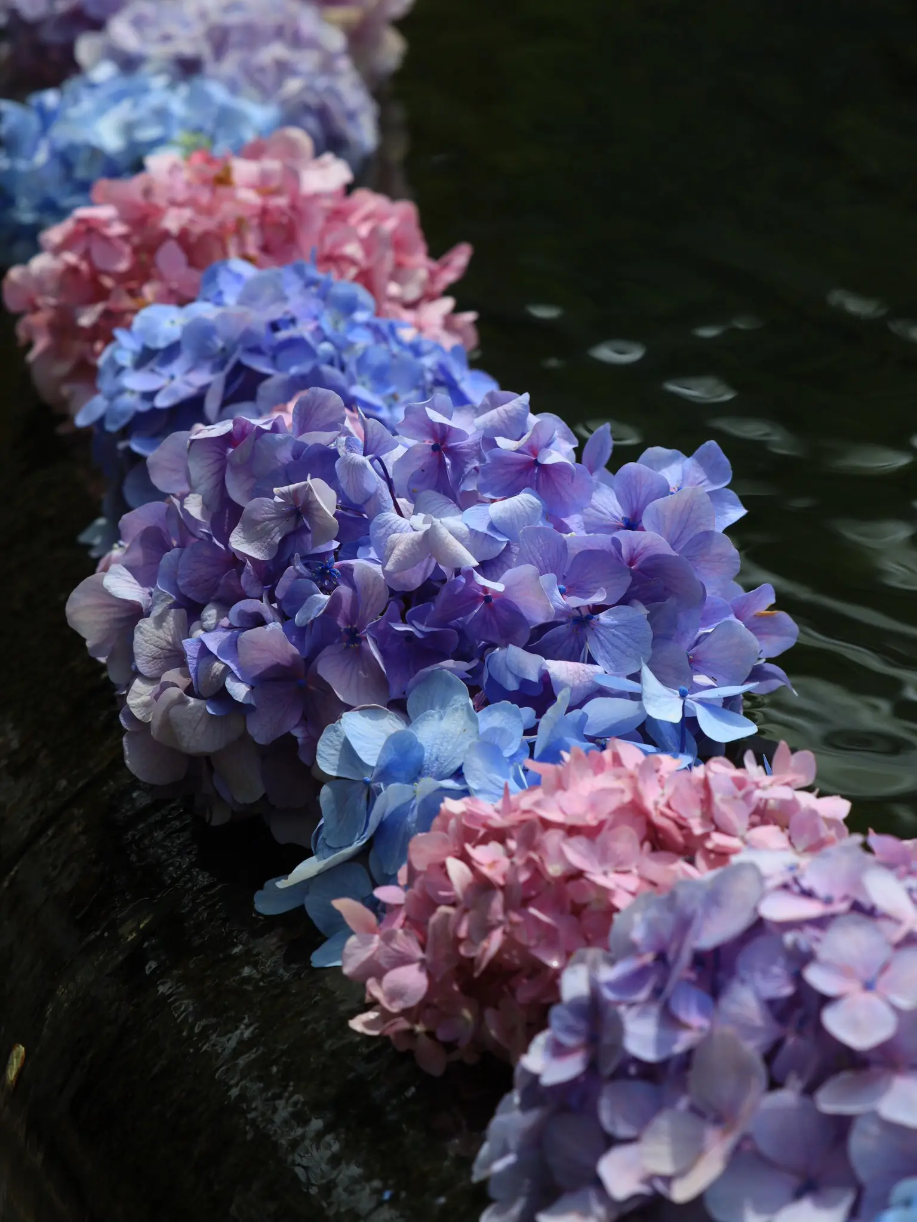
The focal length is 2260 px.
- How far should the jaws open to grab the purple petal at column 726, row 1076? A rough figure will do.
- approximately 0.02 meters
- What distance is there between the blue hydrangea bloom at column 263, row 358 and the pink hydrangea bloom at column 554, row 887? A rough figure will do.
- approximately 0.33 meters
